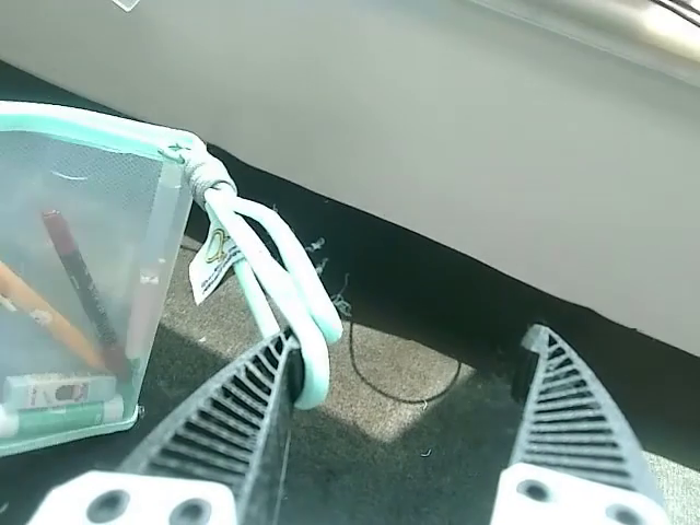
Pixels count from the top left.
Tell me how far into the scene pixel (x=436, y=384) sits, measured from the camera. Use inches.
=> 17.0in.
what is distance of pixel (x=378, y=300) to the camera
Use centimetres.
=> 48.3cm.
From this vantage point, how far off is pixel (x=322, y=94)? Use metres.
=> 0.388m.
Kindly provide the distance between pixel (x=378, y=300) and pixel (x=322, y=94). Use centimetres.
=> 20.1cm.
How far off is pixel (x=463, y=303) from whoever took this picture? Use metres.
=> 0.491m.
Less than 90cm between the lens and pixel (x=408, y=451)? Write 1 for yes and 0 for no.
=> 1
